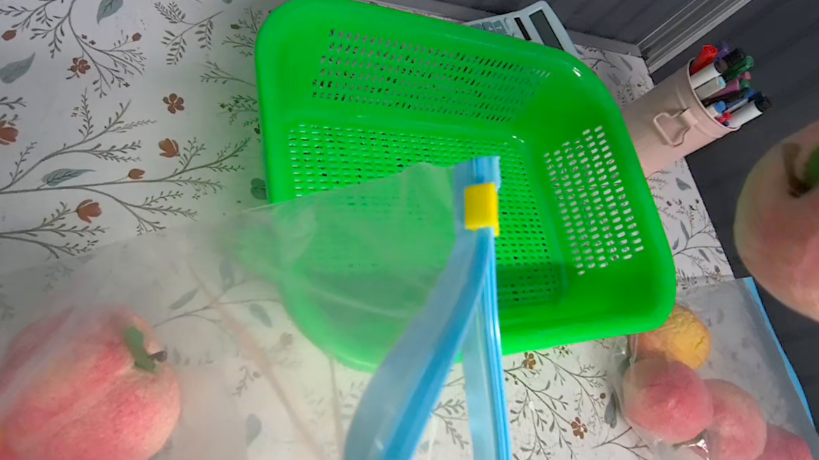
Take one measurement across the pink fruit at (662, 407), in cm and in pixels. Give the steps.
Physical size ≈ 6.9 cm
Edges: (650, 432), (685, 365)
Apparent size = sqrt((685 - 650)^2 + (432 - 365)^2) = 76 px
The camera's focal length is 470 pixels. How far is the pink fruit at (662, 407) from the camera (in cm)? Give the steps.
Distance = focal length * physical size / apparent size = 470 * 6.9 / 76 = 42.7 cm
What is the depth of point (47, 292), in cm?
30.0
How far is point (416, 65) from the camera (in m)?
0.418
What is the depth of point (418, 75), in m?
0.430
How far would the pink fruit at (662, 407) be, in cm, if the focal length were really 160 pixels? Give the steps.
Distance = focal length * physical size / apparent size = 160 * 6.9 / 76 = 14.5 cm
